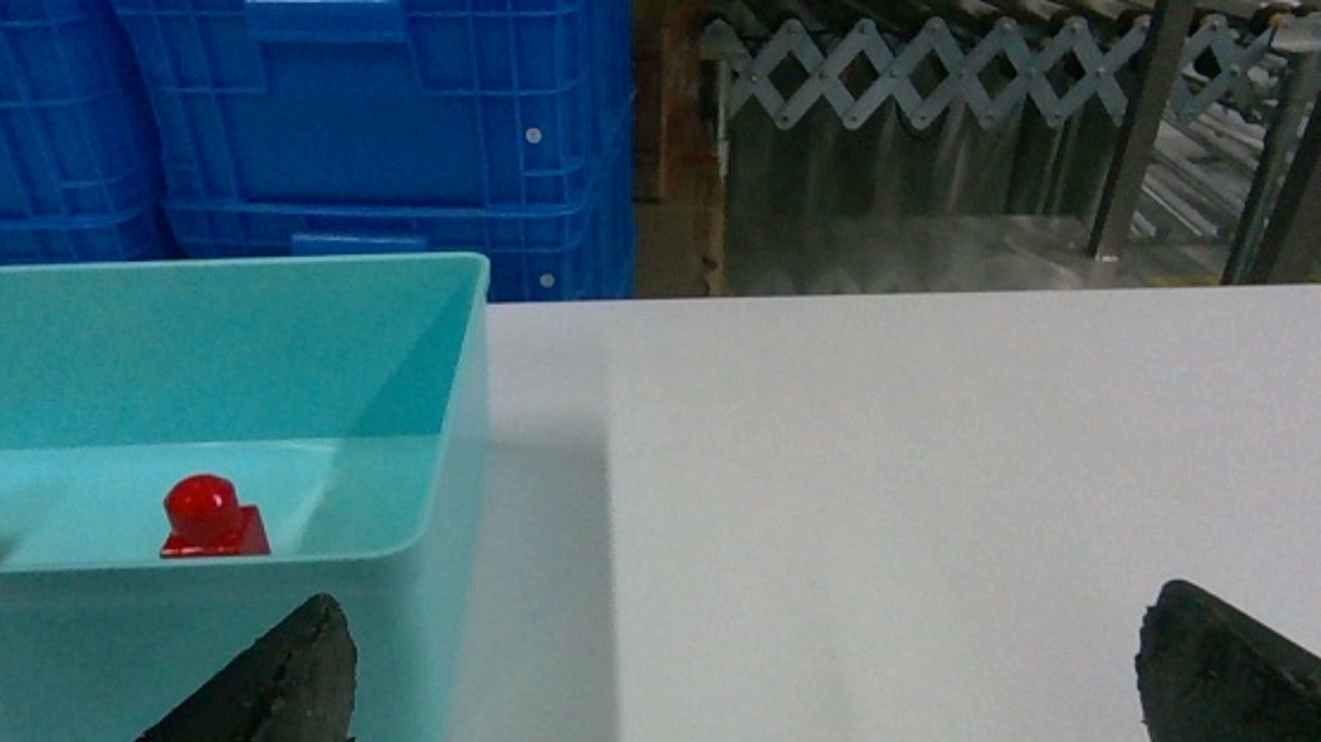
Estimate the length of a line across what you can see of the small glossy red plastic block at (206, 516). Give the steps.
Real span ≈ 3.4 cm
Opposite edges: (167, 516), (260, 516)
Span in the image = 260 − 167 = 93 px
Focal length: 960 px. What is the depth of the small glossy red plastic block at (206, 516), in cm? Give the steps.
Depth = focal length × real span ÷ span in the image = 960 × 3.4 ÷ 93 = 35.1 cm
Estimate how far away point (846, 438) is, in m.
0.517
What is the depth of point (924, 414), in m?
0.540
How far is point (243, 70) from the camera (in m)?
0.640
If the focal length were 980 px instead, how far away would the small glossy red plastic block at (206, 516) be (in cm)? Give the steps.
Depth = focal length × real span ÷ span in the image = 980 × 3.4 ÷ 93 = 35.8 cm
